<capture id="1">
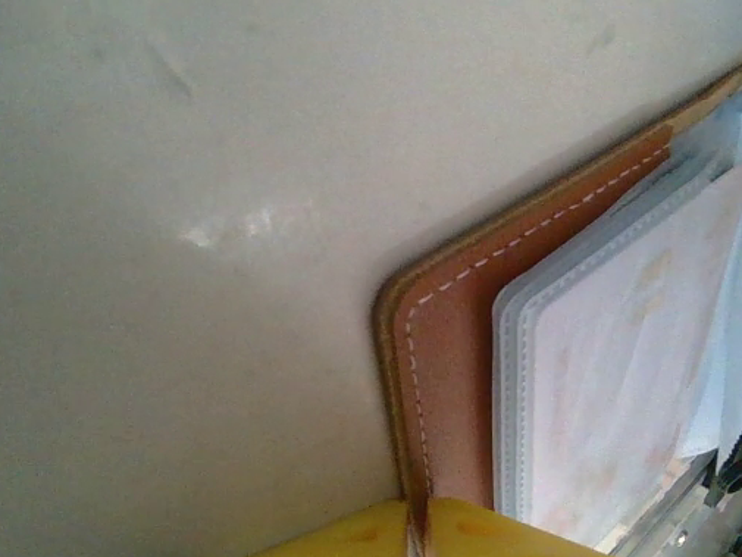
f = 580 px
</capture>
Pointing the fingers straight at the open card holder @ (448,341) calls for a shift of 4mm right and 37mm up.
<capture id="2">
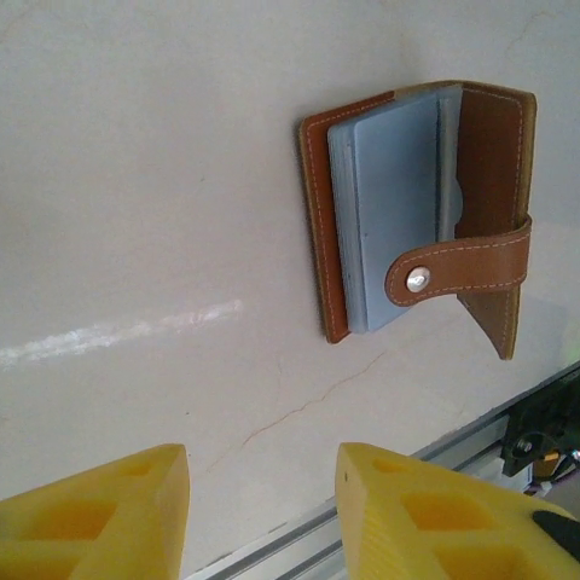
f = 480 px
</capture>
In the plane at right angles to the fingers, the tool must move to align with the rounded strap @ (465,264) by 73mm right and 7mm up.
